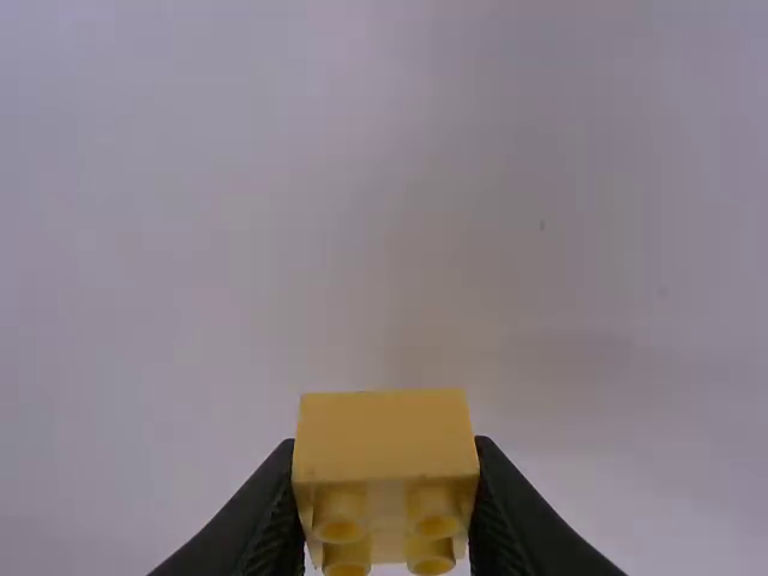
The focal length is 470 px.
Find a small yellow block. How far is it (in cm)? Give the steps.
Pixel: (388, 468)
Endpoints: (293, 487), (477, 480)
Span in the image = √((477 - 293)² + (487 - 480)²) = 184 px
True span ≈ 3.1 cm
Depth = focal length · true span / span in the image = 470 · 3.1 / 184 = 7.9 cm
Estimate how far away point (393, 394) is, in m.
0.089
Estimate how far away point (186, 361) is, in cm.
15.7
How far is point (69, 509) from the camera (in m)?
0.210
